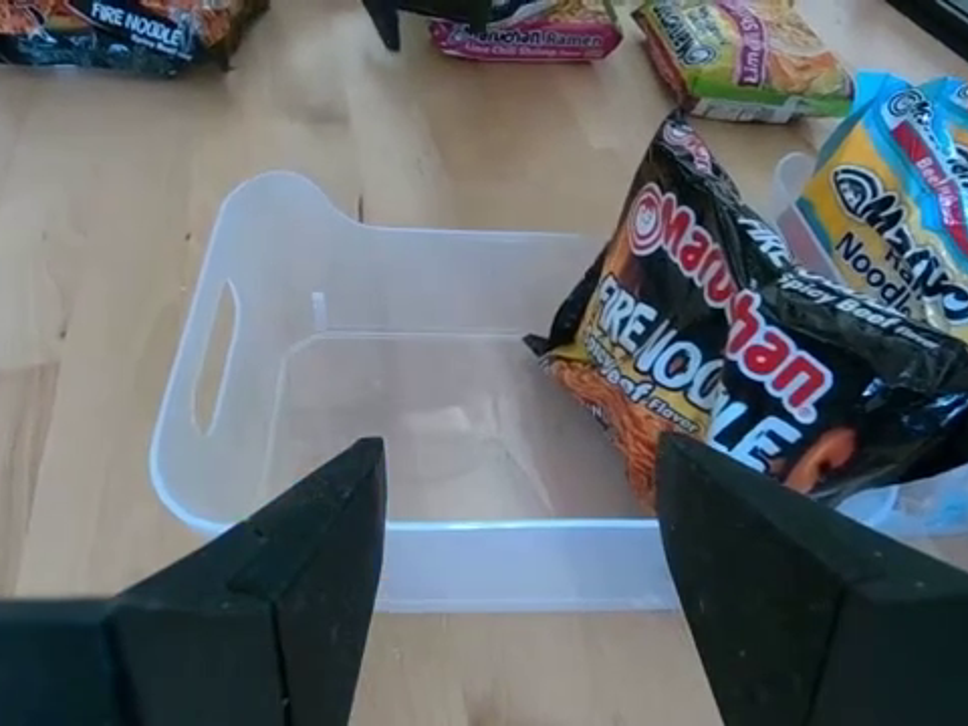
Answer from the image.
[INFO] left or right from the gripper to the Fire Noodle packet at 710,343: right
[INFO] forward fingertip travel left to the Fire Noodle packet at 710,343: 8 cm
